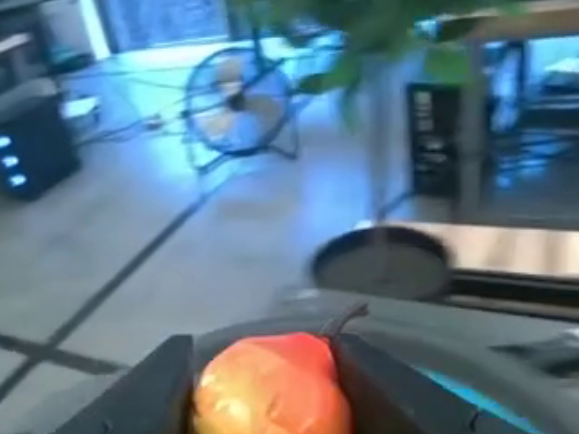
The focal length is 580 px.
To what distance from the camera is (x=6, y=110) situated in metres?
3.176

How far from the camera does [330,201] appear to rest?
8.606 feet

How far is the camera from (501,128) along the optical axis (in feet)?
7.967

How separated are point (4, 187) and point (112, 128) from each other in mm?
874

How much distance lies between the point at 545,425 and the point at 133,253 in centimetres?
240.9

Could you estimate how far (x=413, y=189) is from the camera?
2.501 m

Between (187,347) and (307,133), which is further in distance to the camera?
(307,133)

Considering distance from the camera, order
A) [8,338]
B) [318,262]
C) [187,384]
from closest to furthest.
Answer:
[187,384] < [318,262] < [8,338]

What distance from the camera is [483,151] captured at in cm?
181.0

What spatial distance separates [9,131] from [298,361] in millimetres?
3376

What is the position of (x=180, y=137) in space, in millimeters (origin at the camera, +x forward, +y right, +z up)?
(3699, -704, 506)

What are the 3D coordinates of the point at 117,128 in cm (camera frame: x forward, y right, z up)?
(397.0, -119.8, 61.5)

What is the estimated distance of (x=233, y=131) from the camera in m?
3.084

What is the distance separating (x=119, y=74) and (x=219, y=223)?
2.795 metres

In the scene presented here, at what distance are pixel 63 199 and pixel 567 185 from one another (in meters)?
2.434

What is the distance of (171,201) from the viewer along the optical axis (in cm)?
289.1

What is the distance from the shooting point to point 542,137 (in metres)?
2.388

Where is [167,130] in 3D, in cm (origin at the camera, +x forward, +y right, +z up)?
(386.8, -82.1, 57.8)

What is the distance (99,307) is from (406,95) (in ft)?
4.805

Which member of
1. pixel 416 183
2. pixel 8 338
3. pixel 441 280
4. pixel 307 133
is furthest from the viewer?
pixel 307 133

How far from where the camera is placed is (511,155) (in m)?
2.376

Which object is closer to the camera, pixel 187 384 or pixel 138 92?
pixel 187 384

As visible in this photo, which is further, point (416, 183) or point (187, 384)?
point (416, 183)
